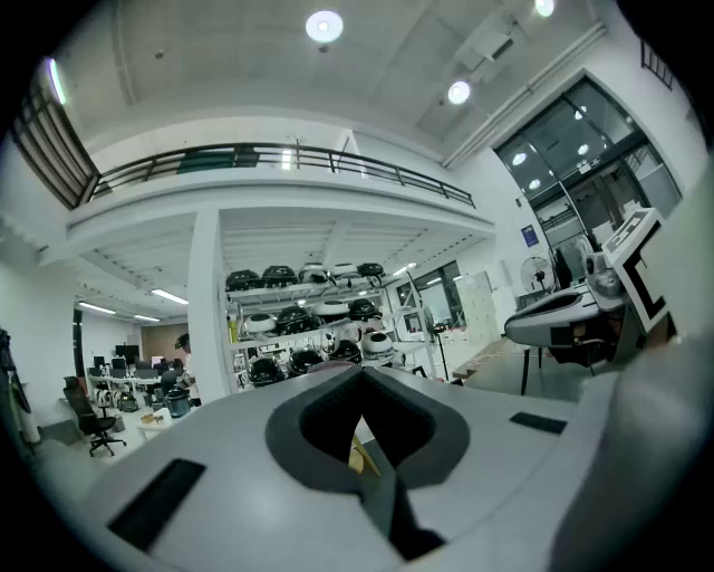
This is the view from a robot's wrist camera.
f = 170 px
[request] Report the depth difference of the surface at 481,298 with respect to the surface at 366,127. Give it in feet. Digits only.
[reply] 2.8
[request] What's the straight distance from the surface at 356,232 over to the surface at 481,298 in feet? Digits only.
[reply] 11.4
[request] Find the depth of the surface at 230,169. Give it in feet. Digits only.
[reply] 4.0
[request] Give me the depth of the surface at 252,236. Give it in feet. Digits only.
[reply] 7.1
[request] What depth would a depth sensor at the camera report for the surface at 356,232 in feet? Digits only.
[reply] 9.3
